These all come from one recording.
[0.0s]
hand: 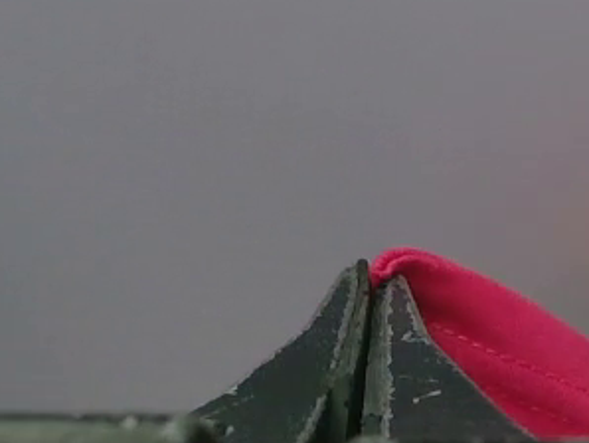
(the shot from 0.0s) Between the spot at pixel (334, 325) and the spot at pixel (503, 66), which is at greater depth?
spot at pixel (503, 66)
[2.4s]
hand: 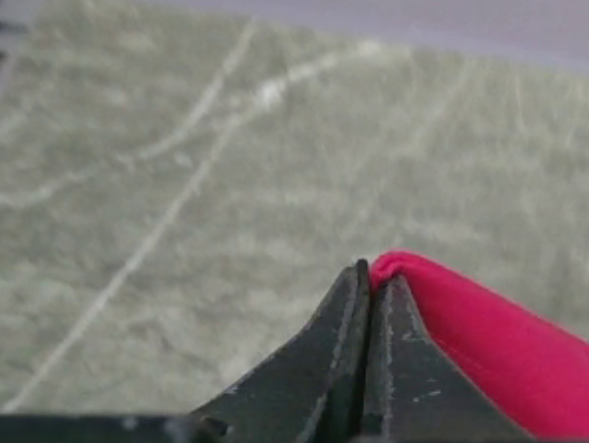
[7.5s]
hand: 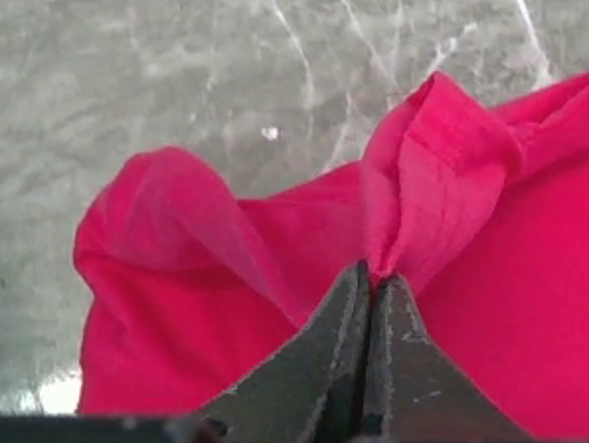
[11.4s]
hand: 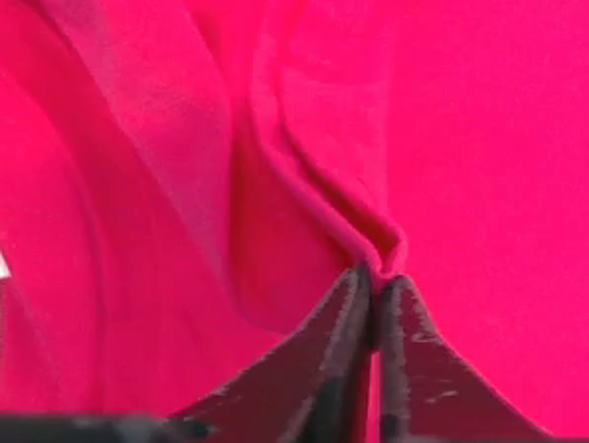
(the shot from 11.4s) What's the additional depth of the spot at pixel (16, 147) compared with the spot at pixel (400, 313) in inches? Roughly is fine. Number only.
5
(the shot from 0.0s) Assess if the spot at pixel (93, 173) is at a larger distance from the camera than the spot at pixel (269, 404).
yes
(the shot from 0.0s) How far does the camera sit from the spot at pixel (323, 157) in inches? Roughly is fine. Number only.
26
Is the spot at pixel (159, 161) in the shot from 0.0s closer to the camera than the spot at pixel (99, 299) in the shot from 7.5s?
no
